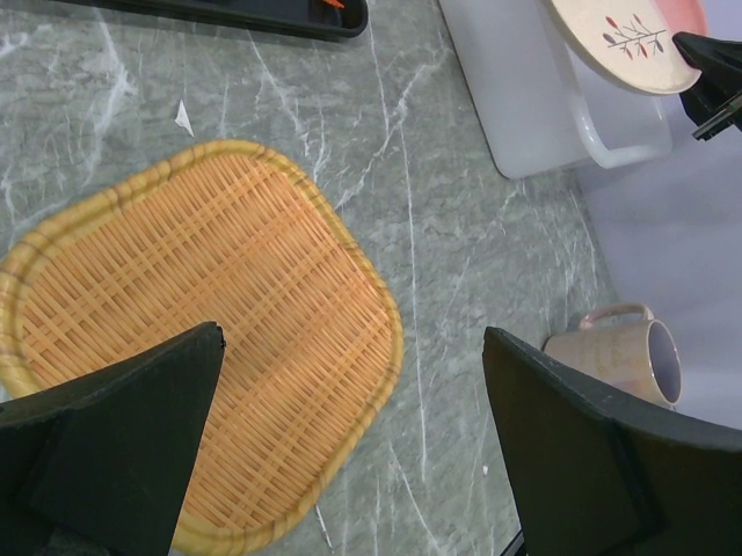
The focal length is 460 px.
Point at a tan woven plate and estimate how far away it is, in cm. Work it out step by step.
Location: (223, 234)
Opposite edges: (74, 206), (345, 457)
Span in pixels = √((345 - 74)² + (457 - 206)²) = 369 px
Real span ≈ 19.8 cm
Depth = focal length · real span / span in pixels = 460 · 19.8 / 369 = 24.7 cm
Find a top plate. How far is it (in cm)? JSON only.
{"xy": [622, 37], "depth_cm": 39.7}
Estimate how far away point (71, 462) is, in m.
0.07
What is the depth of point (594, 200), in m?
0.72
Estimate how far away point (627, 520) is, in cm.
6.6
